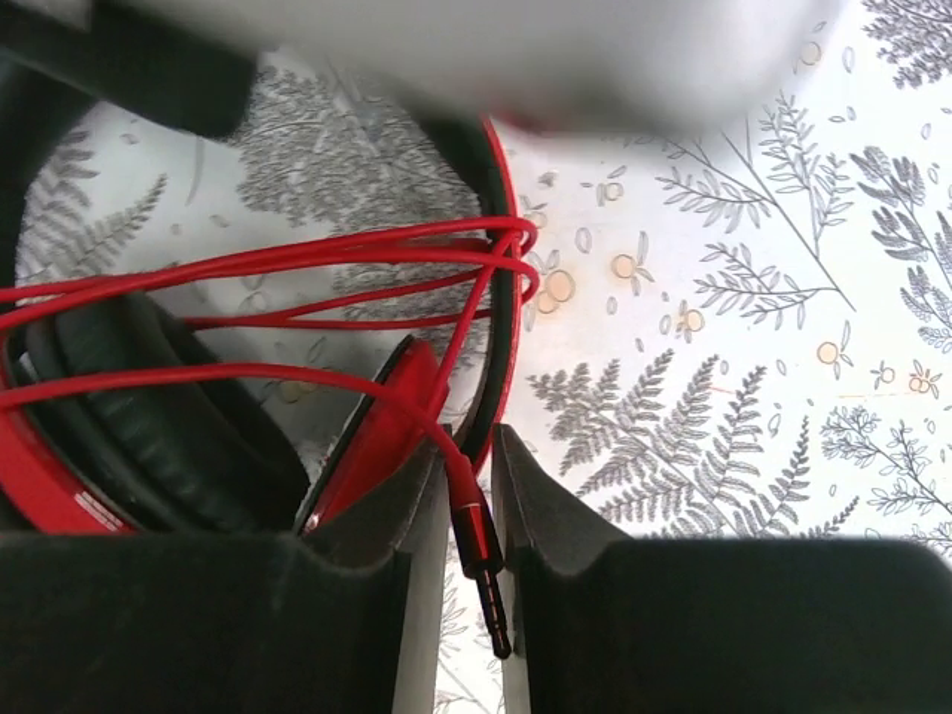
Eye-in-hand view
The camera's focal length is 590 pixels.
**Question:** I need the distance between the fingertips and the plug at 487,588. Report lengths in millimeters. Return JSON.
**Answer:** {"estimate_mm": 39}

